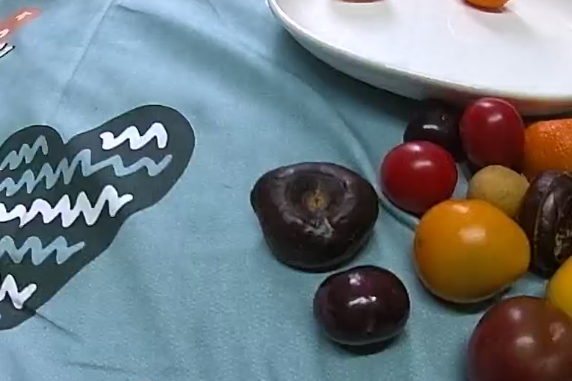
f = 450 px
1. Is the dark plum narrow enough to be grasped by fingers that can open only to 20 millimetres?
No.
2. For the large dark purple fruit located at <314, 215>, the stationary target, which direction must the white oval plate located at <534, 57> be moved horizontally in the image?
left
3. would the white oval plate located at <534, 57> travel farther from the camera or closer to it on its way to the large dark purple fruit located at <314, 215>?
closer
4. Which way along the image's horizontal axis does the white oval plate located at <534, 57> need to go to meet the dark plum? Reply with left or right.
left
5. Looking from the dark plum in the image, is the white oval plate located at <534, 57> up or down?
up
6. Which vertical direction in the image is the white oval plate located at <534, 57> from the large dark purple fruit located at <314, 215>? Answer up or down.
up
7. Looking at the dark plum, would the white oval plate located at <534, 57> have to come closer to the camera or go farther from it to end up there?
closer
